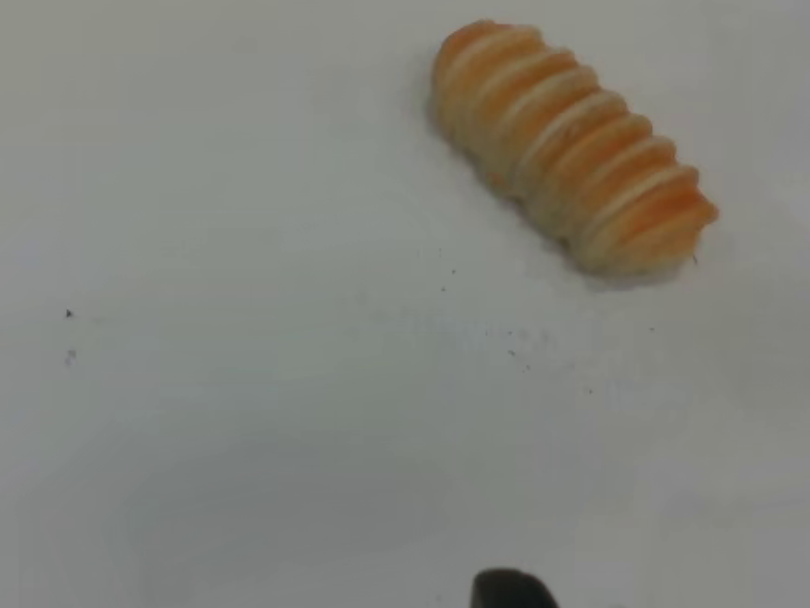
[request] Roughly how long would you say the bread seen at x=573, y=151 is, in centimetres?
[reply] 14.6 cm
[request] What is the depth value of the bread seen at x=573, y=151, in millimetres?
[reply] 473 mm
